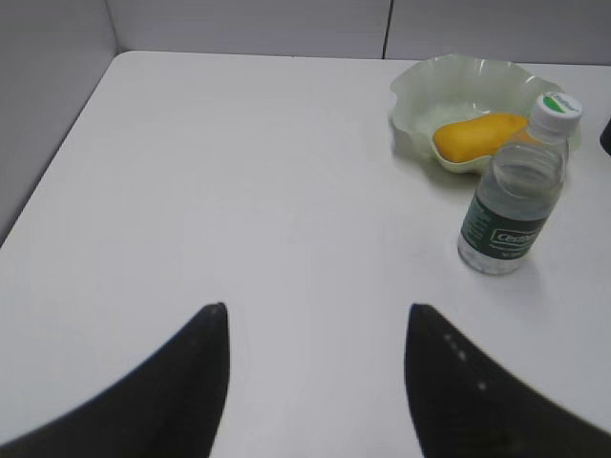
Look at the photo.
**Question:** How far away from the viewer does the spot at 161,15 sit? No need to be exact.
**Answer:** Approx. 66 centimeters

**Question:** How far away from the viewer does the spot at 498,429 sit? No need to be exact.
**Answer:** Approx. 7 centimeters

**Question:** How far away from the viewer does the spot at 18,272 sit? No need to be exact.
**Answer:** Approx. 42 centimeters

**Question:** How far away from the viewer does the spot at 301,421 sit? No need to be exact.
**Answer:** Approx. 34 centimeters

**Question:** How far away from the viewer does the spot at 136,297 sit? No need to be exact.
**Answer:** Approx. 41 centimeters

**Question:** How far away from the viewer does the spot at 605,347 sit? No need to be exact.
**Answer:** Approx. 38 centimeters

